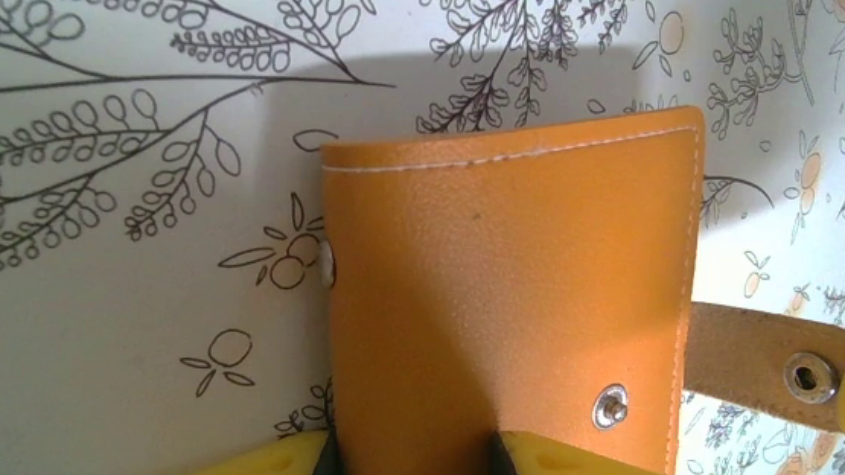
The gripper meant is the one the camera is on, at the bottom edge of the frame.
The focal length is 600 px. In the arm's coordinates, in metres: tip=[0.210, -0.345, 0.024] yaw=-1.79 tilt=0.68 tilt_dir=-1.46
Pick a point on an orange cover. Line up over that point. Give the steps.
Orange cover: at (515, 264)
Going straight down, the gripper lands at: (415, 458)
Offset right in the picture ≈ 0.011 m
Offset up in the picture ≈ 0.032 m
Picture right, in the arm's axes = (cos(yaw), sin(yaw)) = (cos(-1.79), sin(-1.79)) = (-0.217, -0.976)
Picture up, in the arm's axes = (-sin(yaw), cos(yaw)) = (0.976, -0.217)
Move = offset right × picture right + offset up × picture up = 0.011 × (-0.217, -0.976) + 0.032 × (0.976, -0.217) = (0.029, -0.018) m
New position = tip + move = (0.210, -0.345) + (0.029, -0.018) = (0.239, -0.363) m
Length of the move = √(0.029² + (-0.018)²) = 0.034 m
Lined up already (within 0.02 m)? 0.034 ≥ 0.02, so no
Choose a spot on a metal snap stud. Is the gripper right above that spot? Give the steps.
Metal snap stud: at (810, 376)
Going straight down, the gripper lands at: (415, 458)
Offset right in the picture ≈ 0.073 m
Offset up in the picture ≈ 0.002 m
Picture right, in the arm's axes = (cos(yaw), sin(yaw)) = (cos(-1.79), sin(-1.79)) = (-0.217, -0.976)
Picture up, in the arm's axes = (-sin(yaw), cos(yaw)) = (0.976, -0.217)
Move = offset right × picture right + offset up × picture up = 0.073 × (-0.217, -0.976) + 0.002 × (0.976, -0.217) = (-0.014, -0.072) m
New position = tip + move = (0.210, -0.345) + (-0.014, -0.072) = (0.196, -0.417) m
Length of the move = √((-0.014)² + (-0.072)²) = 0.073 m
Lined up (within 0.02 m)? 0.073 ≥ 0.02, so no
